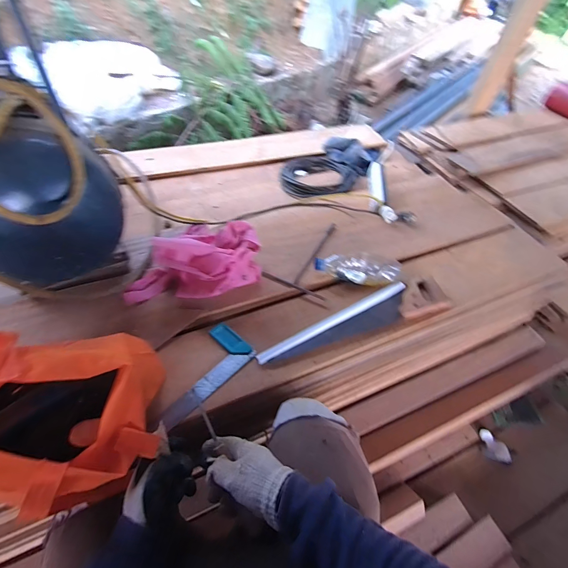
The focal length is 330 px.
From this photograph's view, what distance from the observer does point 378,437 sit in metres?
0.870

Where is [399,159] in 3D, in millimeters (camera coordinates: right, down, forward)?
(513, -554, 1457)

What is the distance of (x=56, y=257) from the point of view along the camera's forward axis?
2.155 feet

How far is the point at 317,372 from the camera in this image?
0.715 m

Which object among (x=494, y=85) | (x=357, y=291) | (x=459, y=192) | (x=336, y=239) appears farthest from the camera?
(x=494, y=85)

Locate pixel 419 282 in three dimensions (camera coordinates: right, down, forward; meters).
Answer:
(0.360, -0.004, 0.873)

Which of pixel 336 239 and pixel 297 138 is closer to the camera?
pixel 336 239

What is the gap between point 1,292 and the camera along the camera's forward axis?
32.24 inches

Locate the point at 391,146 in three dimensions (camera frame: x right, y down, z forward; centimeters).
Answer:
(50.2, -64.0, 153.2)

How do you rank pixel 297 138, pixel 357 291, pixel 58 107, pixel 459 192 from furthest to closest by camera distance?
1. pixel 297 138
2. pixel 459 192
3. pixel 357 291
4. pixel 58 107

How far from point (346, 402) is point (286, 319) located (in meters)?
0.295

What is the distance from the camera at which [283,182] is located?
1.255 metres

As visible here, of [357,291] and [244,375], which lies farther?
[357,291]

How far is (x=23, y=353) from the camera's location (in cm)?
44.7

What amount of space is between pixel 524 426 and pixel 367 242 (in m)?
0.752

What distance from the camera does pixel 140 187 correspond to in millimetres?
1097

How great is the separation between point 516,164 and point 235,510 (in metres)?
1.710

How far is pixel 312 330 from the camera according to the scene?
75.4 cm

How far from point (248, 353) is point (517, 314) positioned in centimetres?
84.7

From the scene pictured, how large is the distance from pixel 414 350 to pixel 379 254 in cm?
27.0

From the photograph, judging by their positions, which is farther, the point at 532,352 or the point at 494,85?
the point at 494,85

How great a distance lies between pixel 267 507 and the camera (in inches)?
16.69

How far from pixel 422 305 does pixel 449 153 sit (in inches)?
38.47
